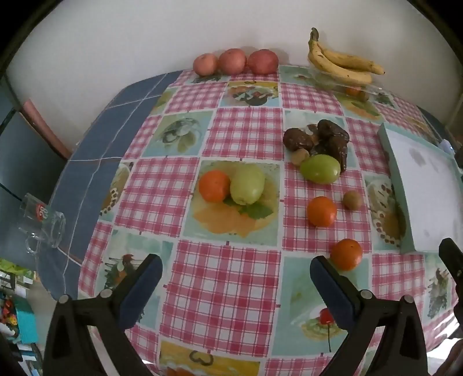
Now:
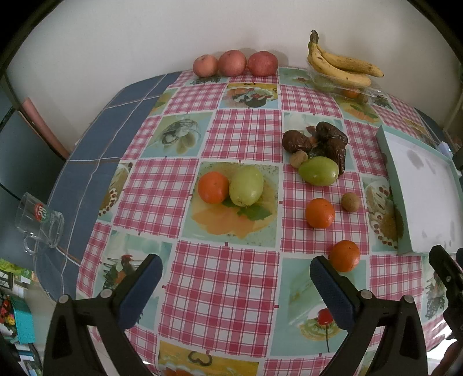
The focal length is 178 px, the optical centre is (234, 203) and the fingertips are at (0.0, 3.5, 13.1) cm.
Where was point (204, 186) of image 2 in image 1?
[205, 184]
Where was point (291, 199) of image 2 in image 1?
[293, 197]
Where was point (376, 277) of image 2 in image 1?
[379, 276]
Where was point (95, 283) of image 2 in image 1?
[96, 283]
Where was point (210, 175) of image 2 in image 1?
[211, 174]
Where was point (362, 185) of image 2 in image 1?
[364, 183]
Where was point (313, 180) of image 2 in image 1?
[315, 179]
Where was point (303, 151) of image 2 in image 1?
[305, 149]
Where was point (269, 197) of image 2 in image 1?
[271, 195]
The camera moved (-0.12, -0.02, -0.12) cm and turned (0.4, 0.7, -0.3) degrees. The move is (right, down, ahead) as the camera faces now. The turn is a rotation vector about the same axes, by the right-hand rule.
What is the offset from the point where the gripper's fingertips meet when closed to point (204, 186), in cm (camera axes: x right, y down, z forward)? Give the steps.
Match in image 1: (205, 184)
Lens distortion: small
With the camera's turn undone = (205, 184) rotated by (-0.4, -0.7, 0.3) degrees = (203, 185)
Disparity in x = 203 − 204 = -1 px, too small to triangulate
Estimated depth ≈ 20.4 cm
Right of the camera = (x − centre x) × depth ÷ focal length = (204 − 234) × 20.4 ÷ 178 = -3.4 cm
Down from the camera = (y − centre y) × depth ÷ focal length = (186 − 203) × 20.4 ÷ 178 = -1.9 cm
Offset = (right, down, depth) − fingertips = (-3.4, -1.9, 20.4) − (0.0, 3.5, 13.1) = (-3.4, -5.4, 7.3) cm
Between the fingers? no
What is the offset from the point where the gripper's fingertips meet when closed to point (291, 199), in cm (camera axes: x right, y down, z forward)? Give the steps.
Match in image 1: (293, 197)
Lens distortion: small
With the camera's turn undone = (293, 197) rotated by (-0.4, -0.7, 0.3) degrees = (291, 199)
Disparity in x = 291 − 291 = 0 px, too small to triangulate
Estimated depth ≈ 21.6 cm
Right of the camera ≈ 7.2 cm
Down from the camera ≈ -0.5 cm
Offset = (right, down, depth) − fingertips = (7.2, -0.5, 21.6) − (0.0, 3.5, 13.1) = (7.2, -4.0, 8.5) cm
Between the fingers? no
